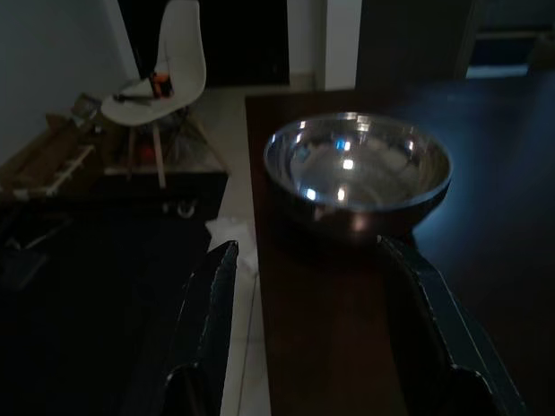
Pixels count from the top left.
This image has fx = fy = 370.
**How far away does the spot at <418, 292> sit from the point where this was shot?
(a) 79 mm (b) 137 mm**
(a)

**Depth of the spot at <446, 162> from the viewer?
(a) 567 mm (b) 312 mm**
(b)

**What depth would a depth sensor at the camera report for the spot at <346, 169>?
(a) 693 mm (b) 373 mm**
(b)

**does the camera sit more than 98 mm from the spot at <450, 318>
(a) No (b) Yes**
(a)

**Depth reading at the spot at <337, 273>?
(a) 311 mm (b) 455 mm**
(a)

